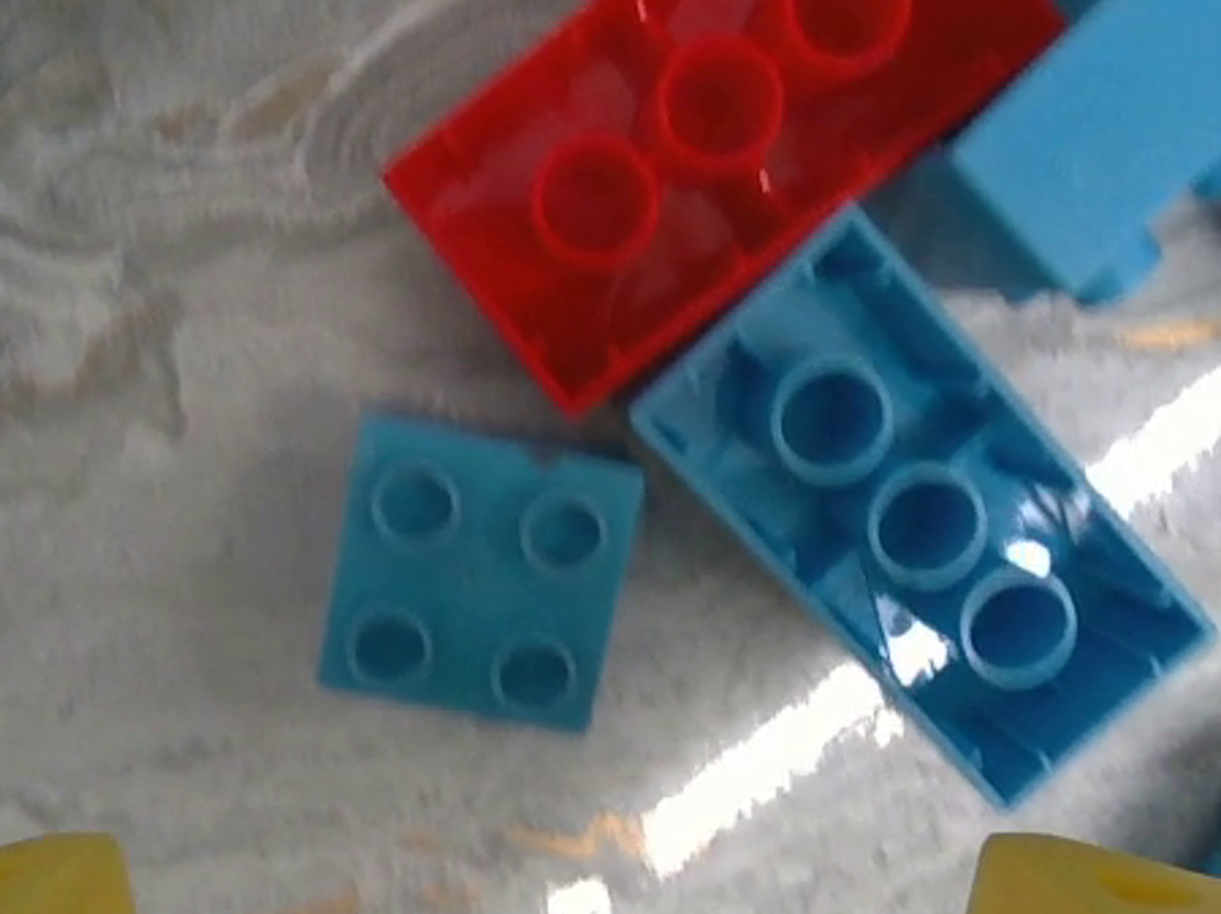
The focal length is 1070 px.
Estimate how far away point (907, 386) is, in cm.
11.7
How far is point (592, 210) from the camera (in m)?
0.111
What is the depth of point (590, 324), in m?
0.113
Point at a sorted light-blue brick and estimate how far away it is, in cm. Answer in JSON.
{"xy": [837, 419], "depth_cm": 11.6}
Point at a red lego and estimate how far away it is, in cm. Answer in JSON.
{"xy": [850, 4], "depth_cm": 10.9}
